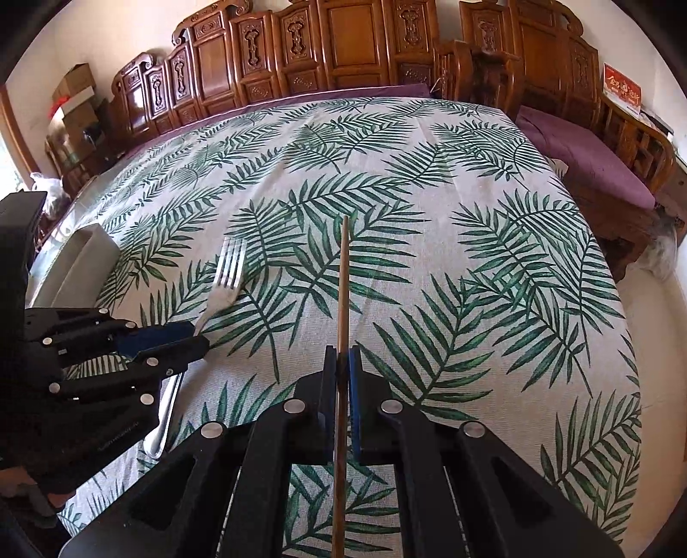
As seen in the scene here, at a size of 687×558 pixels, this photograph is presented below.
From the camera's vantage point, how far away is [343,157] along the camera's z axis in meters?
0.280

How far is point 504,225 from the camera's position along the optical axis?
19.1cm

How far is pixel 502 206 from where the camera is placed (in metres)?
0.204

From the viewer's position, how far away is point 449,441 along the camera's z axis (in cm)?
6.7

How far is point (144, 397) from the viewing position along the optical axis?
9.2 cm

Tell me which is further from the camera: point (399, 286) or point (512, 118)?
point (512, 118)

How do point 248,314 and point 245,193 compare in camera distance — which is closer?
point 248,314

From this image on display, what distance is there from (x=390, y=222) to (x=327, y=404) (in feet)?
0.525

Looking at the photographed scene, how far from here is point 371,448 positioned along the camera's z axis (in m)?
0.066

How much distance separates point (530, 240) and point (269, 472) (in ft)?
0.761

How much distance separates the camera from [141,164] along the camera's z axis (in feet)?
1.574

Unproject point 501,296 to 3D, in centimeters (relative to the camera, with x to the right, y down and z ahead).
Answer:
(10.8, 0.4, 15.6)

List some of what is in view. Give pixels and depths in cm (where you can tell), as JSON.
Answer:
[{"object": "tray", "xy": [82, 258]}, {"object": "purple-cushioned bench", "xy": [588, 159]}, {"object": "thin wooden chopstick", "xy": [344, 279], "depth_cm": 14.9}]

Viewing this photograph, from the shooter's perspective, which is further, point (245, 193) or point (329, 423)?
point (245, 193)

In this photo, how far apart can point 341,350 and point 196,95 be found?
1568 millimetres

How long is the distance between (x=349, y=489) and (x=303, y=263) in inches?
6.02

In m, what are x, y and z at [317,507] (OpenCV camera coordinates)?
(-0.013, 0.113, 0.102)

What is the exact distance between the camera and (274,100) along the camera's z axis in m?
0.906
